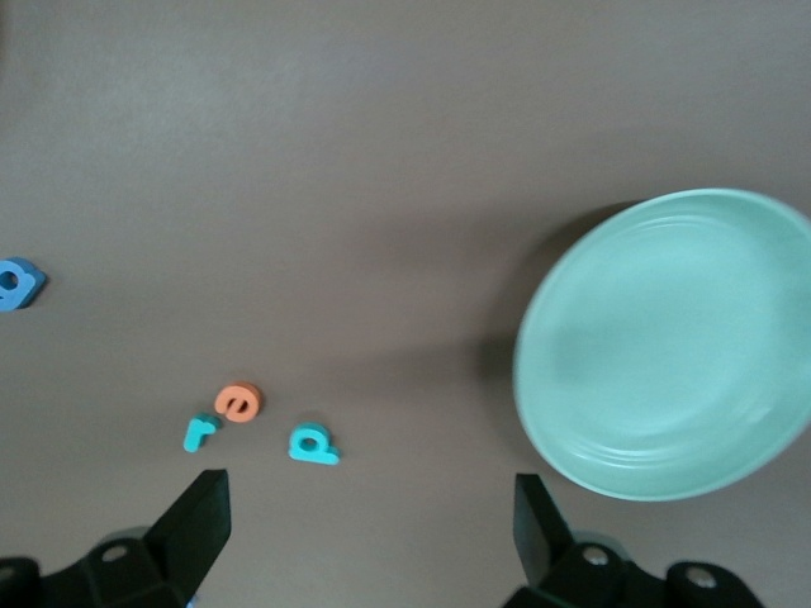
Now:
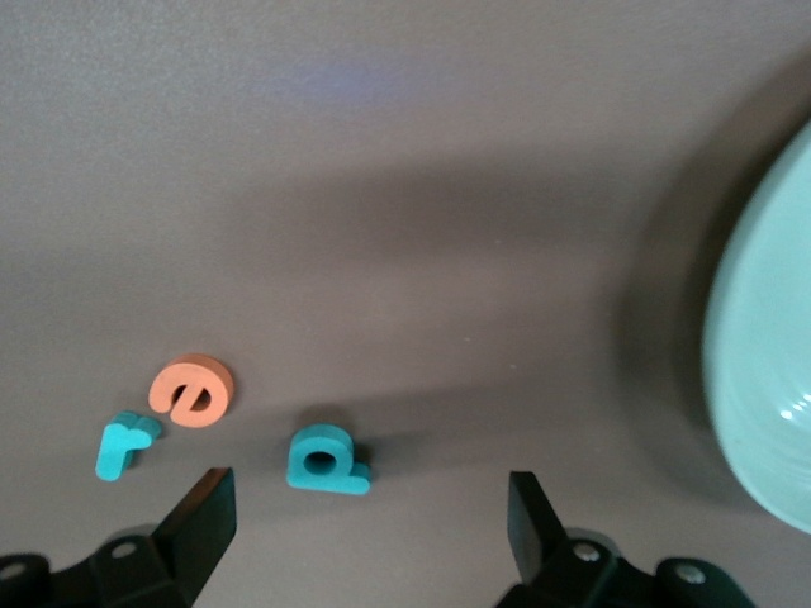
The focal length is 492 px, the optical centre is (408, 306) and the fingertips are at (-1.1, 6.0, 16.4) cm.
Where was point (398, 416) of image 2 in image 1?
[354, 417]
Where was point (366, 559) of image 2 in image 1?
[337, 507]
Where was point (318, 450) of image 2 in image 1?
[308, 437]
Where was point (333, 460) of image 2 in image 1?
[316, 443]
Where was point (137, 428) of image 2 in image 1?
[207, 422]
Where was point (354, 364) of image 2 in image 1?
[328, 387]
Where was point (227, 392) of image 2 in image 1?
[257, 402]
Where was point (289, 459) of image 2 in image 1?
[291, 441]
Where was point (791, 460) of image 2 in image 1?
[567, 435]
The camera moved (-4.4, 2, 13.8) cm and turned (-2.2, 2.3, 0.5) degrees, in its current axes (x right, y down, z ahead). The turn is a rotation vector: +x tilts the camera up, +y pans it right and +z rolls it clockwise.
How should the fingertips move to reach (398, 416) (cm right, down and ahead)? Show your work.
Match in image 1: (354, 417)
Lens distortion: small
Corrected for the turn = (354, 417) rotated by (2.2, -2.3, -0.5) degrees = (335, 398)
Shift in x = 335 - 398 = -63 px
Pixels from centre = 335 - 408 = -73 px
Depth = (focal length × move right - pixels from centre × move ahead) / shift = (492 × (-4.4) - (-73) × 13.8) / (-63) = (-2164.8 - (-1007.4)) / (-63) = -1157.4 / (-63) = 18.4 cm
Right of the camera = (x - centre x) × depth / focal length = (398 - 408) × 18.4 / 492 = -0.4 cm
Down from the camera = (y - centre y) × depth / focal length = (416 - 306) × 18.4 / 492 = 4.1 cm
Offset = (right, down, depth) - fingertips = (-0.4, 4.1, 18.4) - (-1.1, 6.0, 16.4) = (0.7, -1.9, 2.0) cm
Would the fingertips close on that exact spot? no
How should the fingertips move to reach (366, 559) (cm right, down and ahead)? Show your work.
Match in image 1: (337, 507)
Lens distortion: small
Corrected for the turn = (337, 507) rotated by (2.2, -2.3, -0.5) degrees = (320, 487)
Shift in y = 487 - 559 = -72 px
Pixels from centre = 487 - 306 = 181 px
Depth = (focal length × move down - pixels from centre × move ahead) / shift = (492 × 2 - 181 × 13.8) / (-72) = (984 - 2497.8) / (-72) = -1513.8 / (-72) = 21.0 cm
Right of the camera = (x - centre x) × depth / focal length = (366 - 408) × 21.0 / 492 = -1.8 cm
Down from the camera = (y - centre y) × depth / focal length = (559 - 306) × 21.0 / 492 = 10.8 cm
Offset = (right, down, depth) - fingertips = (-1.8, 10.8, 21.0) - (-1.1, 6.0, 16.4) = (-0.7, 4.8, 4.6) cm
Would the fingertips close on that exact spot? no
